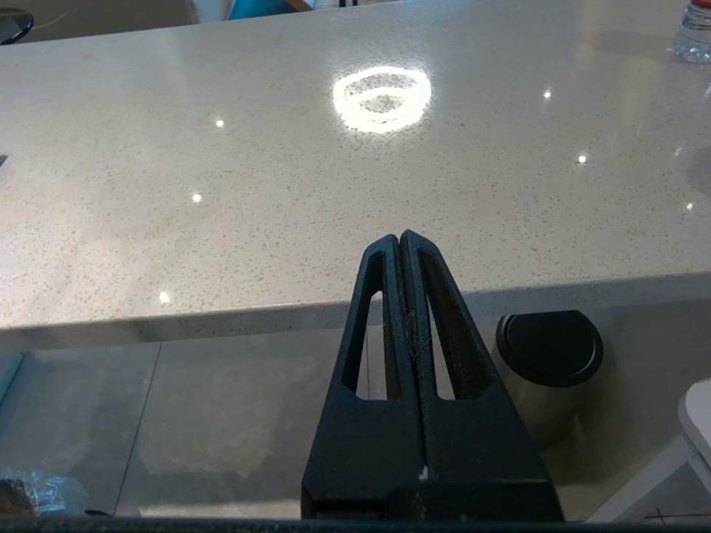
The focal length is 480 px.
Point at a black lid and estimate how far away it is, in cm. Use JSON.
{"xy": [549, 341], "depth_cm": 92.1}
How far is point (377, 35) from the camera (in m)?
0.68
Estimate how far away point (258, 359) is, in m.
1.28
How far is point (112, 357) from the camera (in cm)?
132.3
